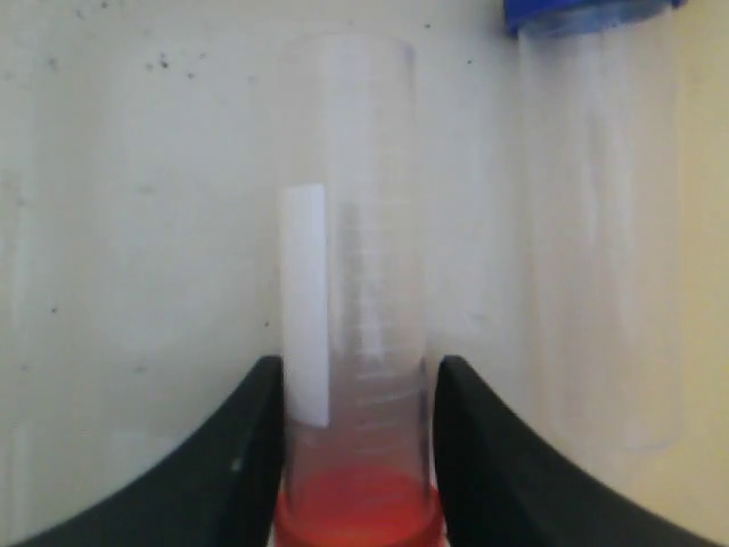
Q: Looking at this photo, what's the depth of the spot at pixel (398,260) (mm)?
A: 124 millimeters
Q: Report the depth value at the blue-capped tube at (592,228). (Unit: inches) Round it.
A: 5 inches
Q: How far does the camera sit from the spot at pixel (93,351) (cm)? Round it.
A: 12 centimeters
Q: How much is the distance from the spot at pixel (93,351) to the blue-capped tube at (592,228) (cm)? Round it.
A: 11 centimeters
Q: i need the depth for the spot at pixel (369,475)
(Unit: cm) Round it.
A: 11 centimeters
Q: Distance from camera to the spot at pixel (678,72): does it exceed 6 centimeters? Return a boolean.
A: true
